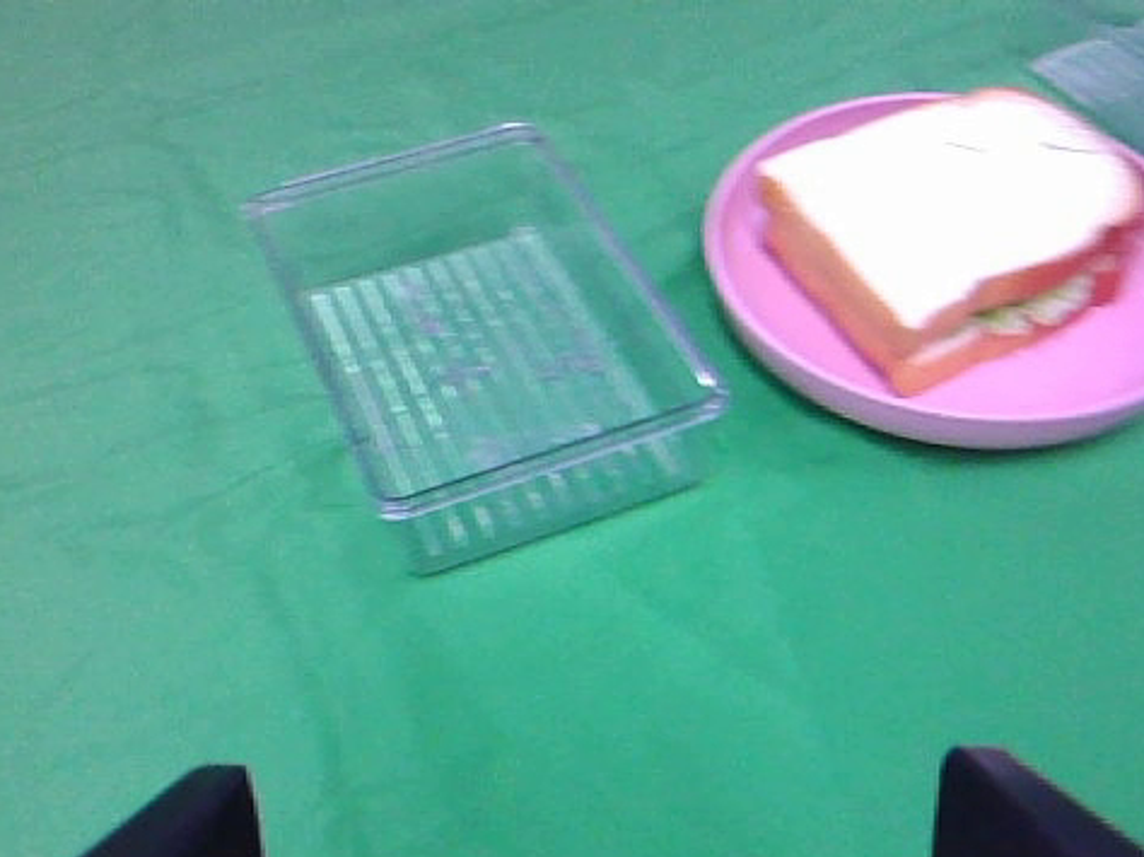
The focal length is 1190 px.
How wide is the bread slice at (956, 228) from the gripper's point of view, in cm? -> 14.0 cm
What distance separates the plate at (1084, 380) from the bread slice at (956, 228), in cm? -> 8.0 cm
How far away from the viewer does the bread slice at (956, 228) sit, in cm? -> 48.0 cm
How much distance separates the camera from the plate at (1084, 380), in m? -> 0.484 m
